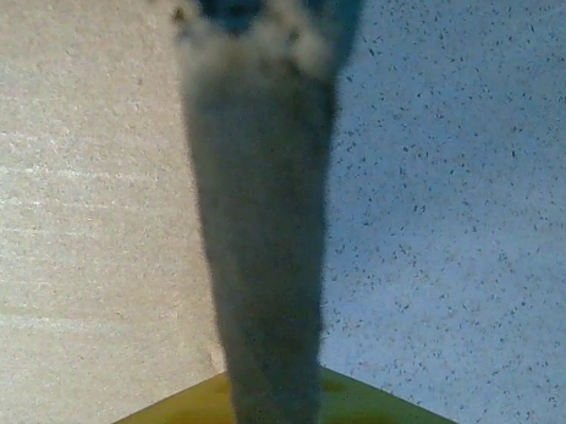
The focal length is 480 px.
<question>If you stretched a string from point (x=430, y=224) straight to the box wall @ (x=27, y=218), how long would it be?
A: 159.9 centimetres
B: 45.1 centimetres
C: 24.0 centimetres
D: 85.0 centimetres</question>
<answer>C</answer>
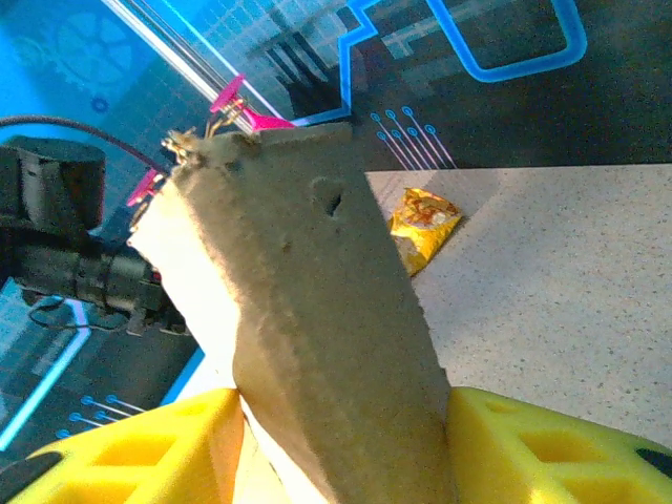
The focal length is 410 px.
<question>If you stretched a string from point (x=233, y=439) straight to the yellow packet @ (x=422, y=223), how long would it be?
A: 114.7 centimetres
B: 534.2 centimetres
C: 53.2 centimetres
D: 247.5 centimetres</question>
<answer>C</answer>
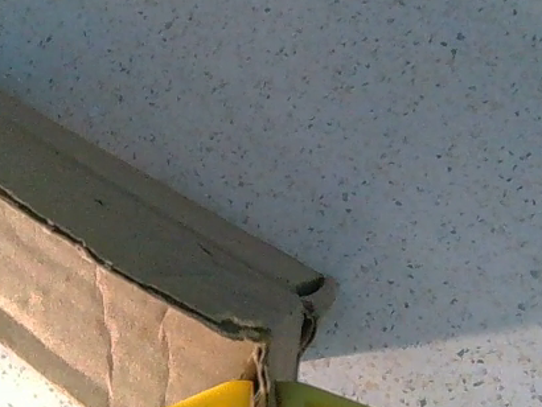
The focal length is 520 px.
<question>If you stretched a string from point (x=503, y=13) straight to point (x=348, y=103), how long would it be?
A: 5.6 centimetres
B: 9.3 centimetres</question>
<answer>B</answer>
